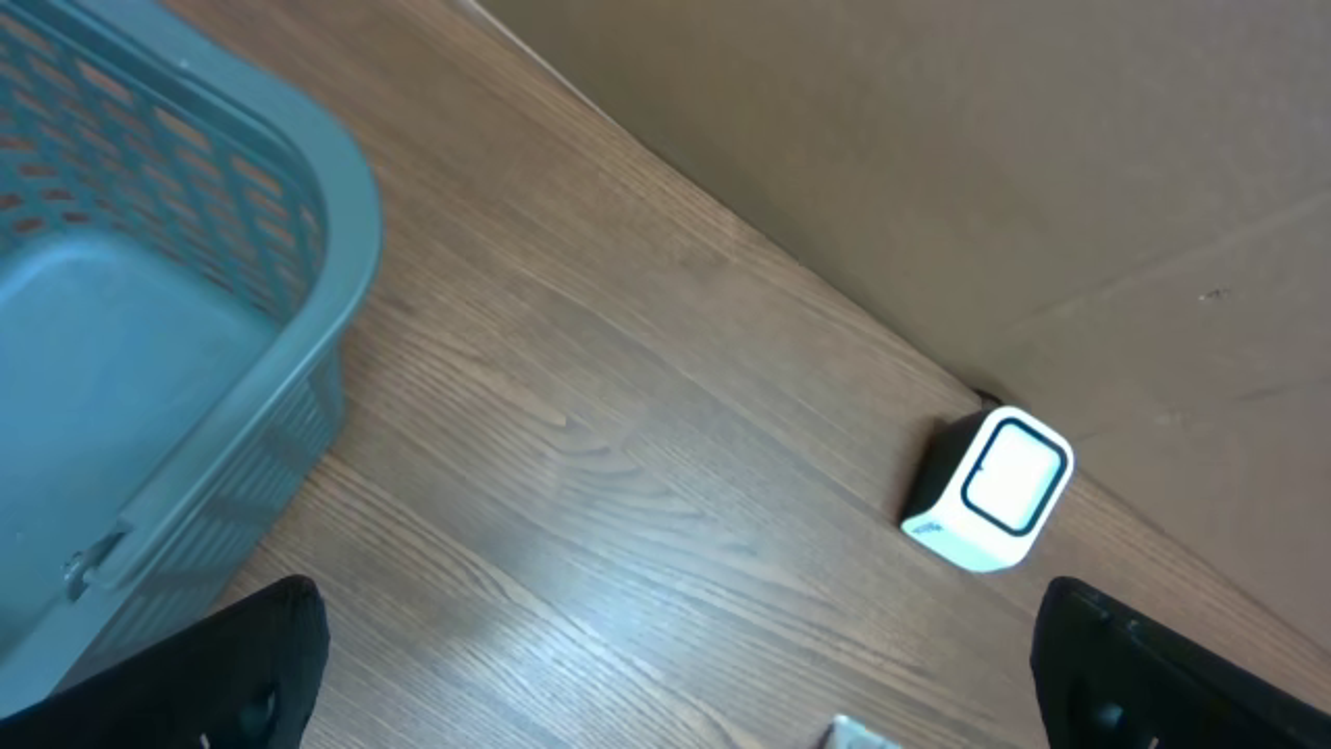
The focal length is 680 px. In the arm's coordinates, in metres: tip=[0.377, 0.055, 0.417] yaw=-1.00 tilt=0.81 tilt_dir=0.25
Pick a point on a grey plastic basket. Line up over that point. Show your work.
Grey plastic basket: pixel (192, 200)
Where the gripper would land: (478, 592)
Offset right in the picture ≈ -0.173 m
Offset up in the picture ≈ 0.197 m
Picture right, in the arm's axes = (cos(yaw), sin(yaw)) = (cos(-1.00), sin(-1.00)) = (0.540, -0.841)
Picture up, in the arm's axes = (-sin(yaw), cos(yaw)) = (0.841, 0.540)
Move = offset right × picture right + offset up × picture up = -0.173 × (0.540, -0.841) + 0.197 × (0.841, 0.540) = (0.072, 0.252) m
Goal = tip + move = (0.377, 0.055) + (0.072, 0.252) = (0.449, 0.307) m
Length of the move = √(0.072² + 0.252²) = 0.262 m
Lined up before the move (within 0.02 m)? 0.262 ≥ 0.02, so no
